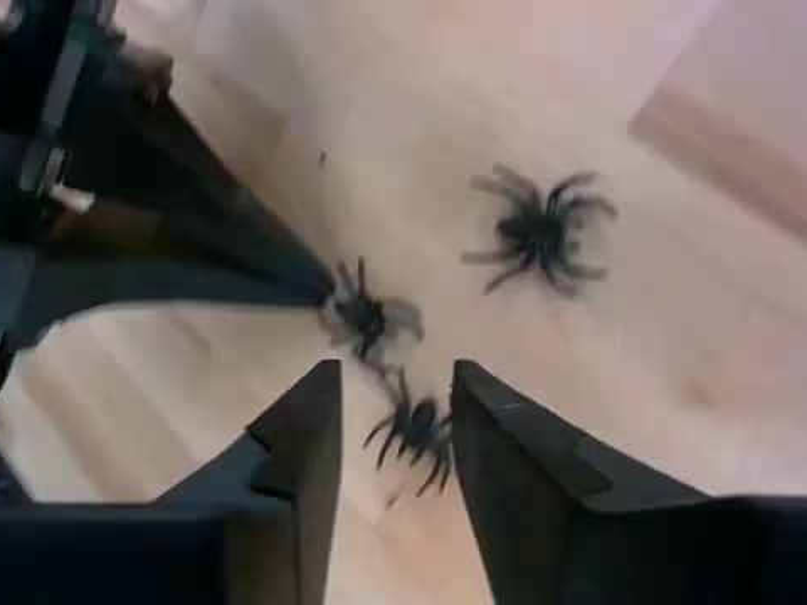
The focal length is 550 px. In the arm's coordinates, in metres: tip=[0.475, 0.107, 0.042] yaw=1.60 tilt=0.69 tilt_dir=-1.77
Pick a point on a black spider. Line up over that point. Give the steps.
Black spider: pixel (538, 224)
Spot straight below the gripper: (490, 349)
Offset right in the picture ≈ 0.010 m
Offset up in the picture ≈ 0.032 m
Picture right, in the arm's axes = (cos(yaw), sin(yaw)) = (cos(1.60), sin(1.60)) = (-0.029, 1.000)
Picture up, in the arm's axes = (-sin(yaw), cos(yaw)) = (-1.000, -0.029)
Move = offset right × picture right + offset up × picture up = 0.010 × (-0.029, 1.000) + 0.032 × (-1.000, -0.029) = (-0.032, 0.009) m
Goal = tip + move = (0.475, 0.107) + (-0.032, 0.009) = (0.443, 0.116) m
Length of the move = √((-0.032)² + 0.009²) = 0.033 m
Lined up before moving (within 0.02 m)? 0.033 ≥ 0.02, so no
